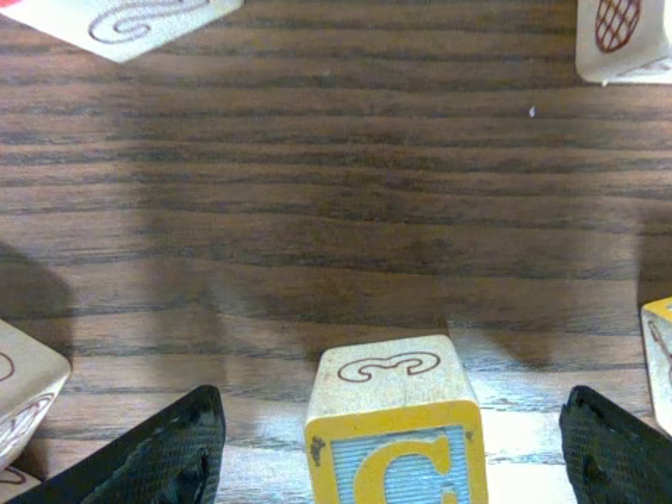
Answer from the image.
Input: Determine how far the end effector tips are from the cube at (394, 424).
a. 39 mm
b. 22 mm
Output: b.
